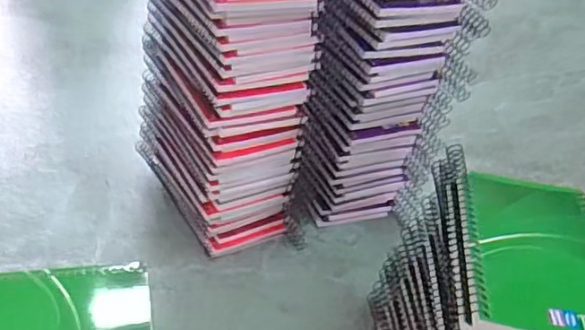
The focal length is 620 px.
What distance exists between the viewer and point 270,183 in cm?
58.5

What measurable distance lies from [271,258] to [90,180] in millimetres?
224

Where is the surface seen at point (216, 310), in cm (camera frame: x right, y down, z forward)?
(-6.7, 12.8, 53.8)

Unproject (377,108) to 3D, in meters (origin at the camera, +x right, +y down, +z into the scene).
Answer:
(0.080, -0.052, 0.590)

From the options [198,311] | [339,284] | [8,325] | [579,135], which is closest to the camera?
[8,325]

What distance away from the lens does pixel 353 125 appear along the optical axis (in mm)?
591

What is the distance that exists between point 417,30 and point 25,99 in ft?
1.711

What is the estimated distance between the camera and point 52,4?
103.7 cm

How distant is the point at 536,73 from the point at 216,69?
26.35 inches

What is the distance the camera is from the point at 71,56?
0.894 m

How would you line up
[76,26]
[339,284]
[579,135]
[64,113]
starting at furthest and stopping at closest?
[76,26]
[579,135]
[64,113]
[339,284]

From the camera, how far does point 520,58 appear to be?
103.6 cm

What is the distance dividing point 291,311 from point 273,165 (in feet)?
0.439

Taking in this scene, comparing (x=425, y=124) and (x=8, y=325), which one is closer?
(x=8, y=325)

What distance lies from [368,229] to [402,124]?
119 mm

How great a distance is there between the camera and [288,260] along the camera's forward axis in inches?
23.95

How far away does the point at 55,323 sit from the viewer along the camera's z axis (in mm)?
415

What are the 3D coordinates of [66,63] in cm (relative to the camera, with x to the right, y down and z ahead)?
(-32.4, -14.5, 88.1)

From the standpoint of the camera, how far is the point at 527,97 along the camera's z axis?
36.69 inches

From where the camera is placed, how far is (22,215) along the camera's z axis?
2.028ft

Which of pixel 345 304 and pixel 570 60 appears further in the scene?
pixel 570 60

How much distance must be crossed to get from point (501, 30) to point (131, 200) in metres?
0.779
